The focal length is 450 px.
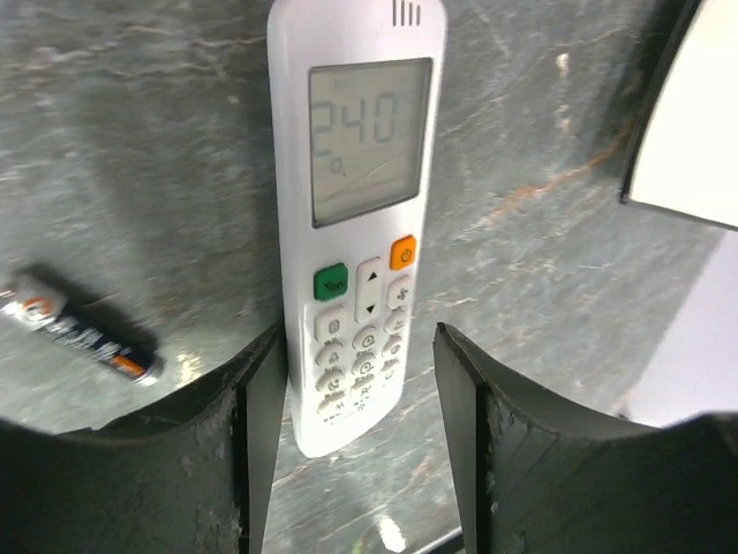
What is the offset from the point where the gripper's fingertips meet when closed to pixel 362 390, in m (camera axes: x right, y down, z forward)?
(0.001, 0.020, 0.003)

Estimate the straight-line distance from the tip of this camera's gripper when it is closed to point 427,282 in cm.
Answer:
4.2

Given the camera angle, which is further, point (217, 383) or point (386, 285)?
point (386, 285)

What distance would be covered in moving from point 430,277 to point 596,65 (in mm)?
99

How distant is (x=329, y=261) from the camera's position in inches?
4.59

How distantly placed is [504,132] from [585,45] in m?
0.04

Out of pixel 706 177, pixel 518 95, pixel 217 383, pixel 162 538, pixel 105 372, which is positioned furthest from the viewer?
pixel 706 177

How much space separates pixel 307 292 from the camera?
11.8cm

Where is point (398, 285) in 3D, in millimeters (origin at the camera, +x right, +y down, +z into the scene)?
(10, 2, 138)

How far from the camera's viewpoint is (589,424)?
68 millimetres

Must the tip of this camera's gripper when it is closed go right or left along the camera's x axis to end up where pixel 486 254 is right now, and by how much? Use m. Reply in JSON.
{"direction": "right", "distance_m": 0.052}

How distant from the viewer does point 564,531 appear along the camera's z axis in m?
0.06

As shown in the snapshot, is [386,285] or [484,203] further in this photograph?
[484,203]

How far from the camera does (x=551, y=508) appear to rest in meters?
0.06

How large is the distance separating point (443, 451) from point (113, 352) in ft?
0.67

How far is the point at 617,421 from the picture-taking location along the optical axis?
0.07 meters

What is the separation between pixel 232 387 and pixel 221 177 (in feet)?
0.18

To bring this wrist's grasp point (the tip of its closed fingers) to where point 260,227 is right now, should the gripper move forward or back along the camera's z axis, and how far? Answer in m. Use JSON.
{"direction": "back", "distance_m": 0.021}

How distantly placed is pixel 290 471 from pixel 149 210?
13.4 cm

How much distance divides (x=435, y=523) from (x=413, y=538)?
0.061 feet

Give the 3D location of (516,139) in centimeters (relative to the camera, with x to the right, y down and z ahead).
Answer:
(5.4, -5.0, 16.3)

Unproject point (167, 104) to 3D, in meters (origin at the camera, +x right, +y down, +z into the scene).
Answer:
(-0.045, -0.039, 0.101)

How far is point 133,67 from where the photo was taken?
0.09m

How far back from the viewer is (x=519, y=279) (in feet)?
0.69

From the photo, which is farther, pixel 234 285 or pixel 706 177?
pixel 706 177

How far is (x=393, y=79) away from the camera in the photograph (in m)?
0.10

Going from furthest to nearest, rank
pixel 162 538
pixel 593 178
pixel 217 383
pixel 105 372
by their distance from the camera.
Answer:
pixel 593 178 > pixel 105 372 > pixel 217 383 > pixel 162 538
